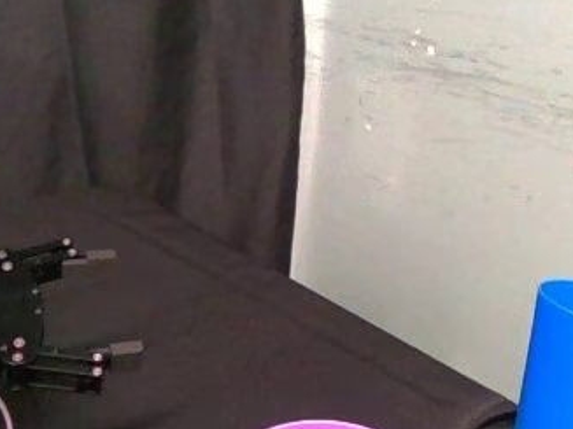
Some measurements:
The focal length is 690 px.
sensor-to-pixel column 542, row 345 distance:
28.6 cm
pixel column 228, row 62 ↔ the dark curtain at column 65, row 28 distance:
21.7 cm
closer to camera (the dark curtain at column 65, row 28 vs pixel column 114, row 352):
pixel column 114, row 352
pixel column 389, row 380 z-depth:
53.6 cm
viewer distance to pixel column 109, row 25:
83.3 cm
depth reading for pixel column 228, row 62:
93.3 cm
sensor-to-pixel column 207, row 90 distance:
94.1 cm
